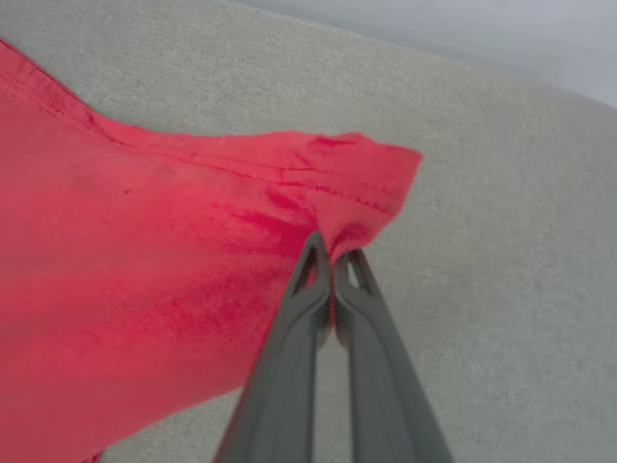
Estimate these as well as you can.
> i need the depth for pixel [561, 189]
(in cm) Number only.
27.6
> pixel [206, 166] further from lens than pixel [461, 161]
(Y/N)
N
> What distance is there between pixel [464, 213] and pixel [461, 161] (cm)? Number only.
4.1
> pixel [501, 118] further from lens than pixel [247, 144]
(Y/N)
Y
> What's the depth to pixel [548, 104] (cm)? Number only.
29.3
> depth of pixel [464, 213]
(in cm) Number only.
25.5
> Between pixel [206, 166] and pixel [247, 144], how far is it (cm)? Number only.
2.9
> Measure how far pixel [548, 104] and pixel [501, 118] are from each other. (in cm) Number only.
5.5
